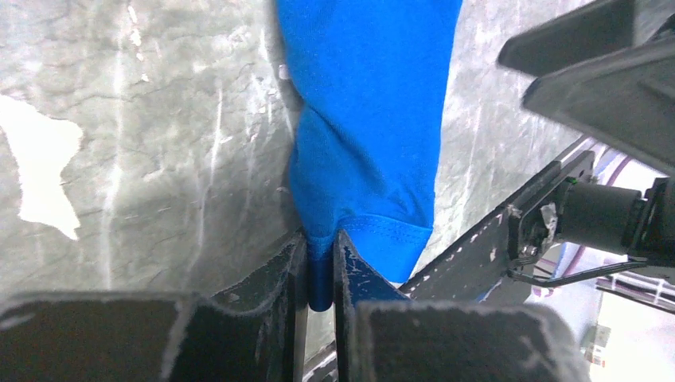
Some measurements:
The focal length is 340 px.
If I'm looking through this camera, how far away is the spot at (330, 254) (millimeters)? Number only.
128
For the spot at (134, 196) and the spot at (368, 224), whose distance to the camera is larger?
spot at (368, 224)
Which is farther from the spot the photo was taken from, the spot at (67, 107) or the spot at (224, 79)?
spot at (224, 79)
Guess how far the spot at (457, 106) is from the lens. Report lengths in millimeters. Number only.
213
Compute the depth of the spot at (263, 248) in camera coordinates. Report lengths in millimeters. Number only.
141
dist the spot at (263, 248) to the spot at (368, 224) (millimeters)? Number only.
47
